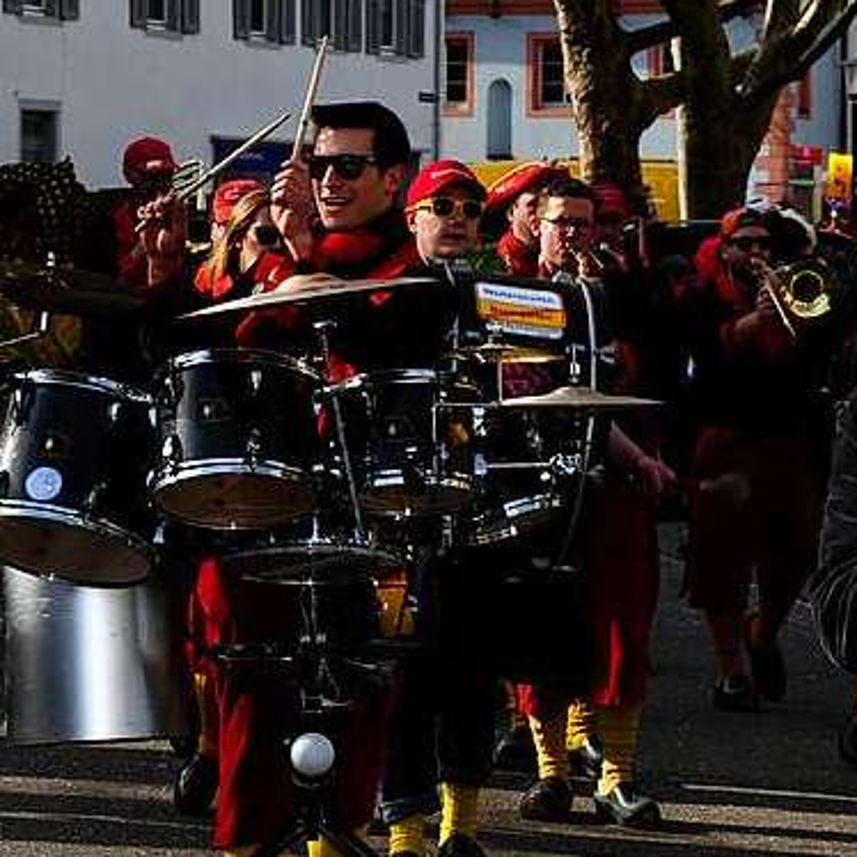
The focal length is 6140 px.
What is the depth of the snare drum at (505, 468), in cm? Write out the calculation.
Edges: (519, 409), (497, 547)
Actual size ~ 33.3 cm
Apparent size = sqrt((519 - 497)**2 + (547 - 409)**2) = 140 px
Depth = focal length * actual size / apparent size = 6140 * 33.3 / 140 = 1460.4 cm
